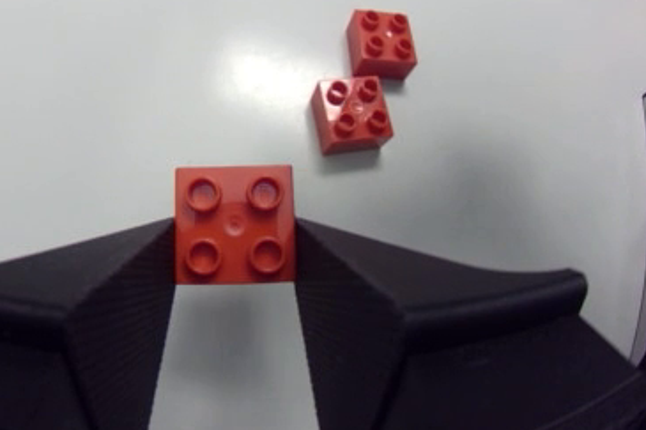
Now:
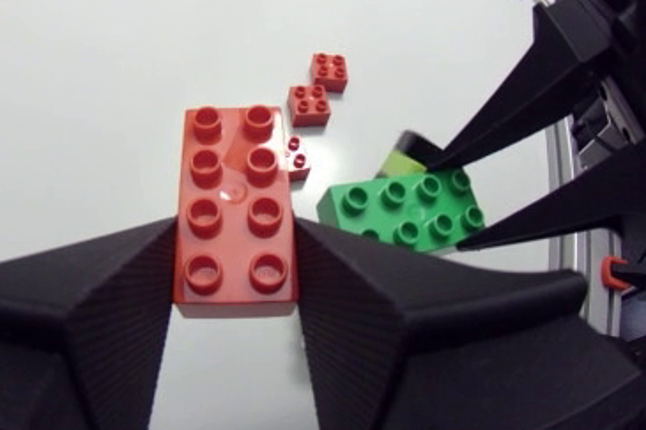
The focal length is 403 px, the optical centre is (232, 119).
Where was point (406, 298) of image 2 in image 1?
on the gripper
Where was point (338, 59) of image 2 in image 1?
[400, 21]
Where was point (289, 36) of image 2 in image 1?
out of view
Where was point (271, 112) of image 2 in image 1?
moved
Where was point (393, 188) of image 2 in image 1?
moved
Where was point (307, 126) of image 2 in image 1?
[347, 152]
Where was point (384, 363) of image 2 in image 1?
on the gripper
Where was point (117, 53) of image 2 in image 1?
[19, 25]
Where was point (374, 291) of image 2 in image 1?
on the gripper
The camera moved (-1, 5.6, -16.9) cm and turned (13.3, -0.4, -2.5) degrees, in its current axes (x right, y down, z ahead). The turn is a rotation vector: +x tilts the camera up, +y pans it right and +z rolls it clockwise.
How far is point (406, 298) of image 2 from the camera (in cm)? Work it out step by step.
Match in image 1: it moves with the camera, so can't triangulate
Depth ≈ 4.4 cm
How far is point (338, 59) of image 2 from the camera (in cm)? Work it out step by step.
Match in image 1: (400, 21)
Lens distortion: too large to triangulate
Depth ≈ 37.4 cm
